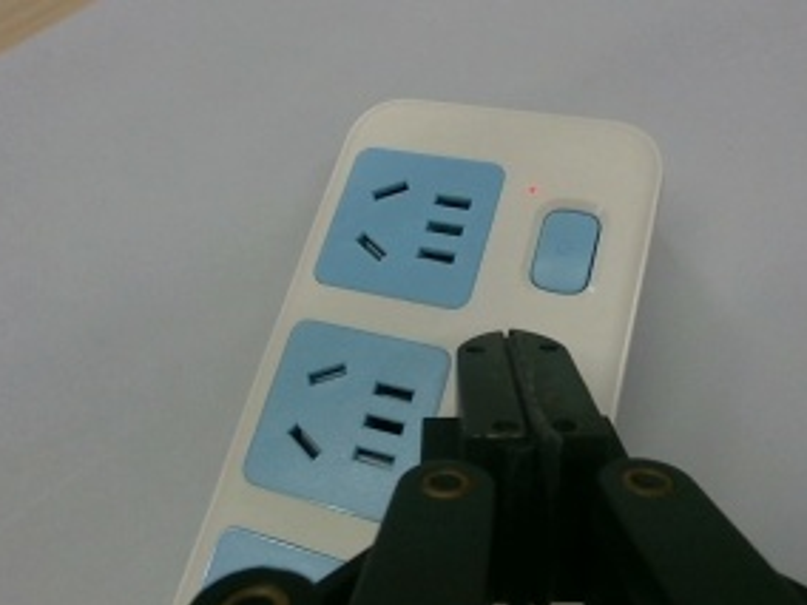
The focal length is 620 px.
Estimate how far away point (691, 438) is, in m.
0.133
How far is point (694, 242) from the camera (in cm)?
14.8
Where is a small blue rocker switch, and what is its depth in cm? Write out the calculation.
Location: (564, 254)
Opposite edges: (539, 245), (594, 257)
Size in pixels = √((594 - 539)² + (257 - 245)²) = 56 px
Real size ≈ 1.1 cm
Depth = focal length × real size / size in pixels = 620 × 1.1 / 56 = 12.2 cm
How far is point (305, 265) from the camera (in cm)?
13.1
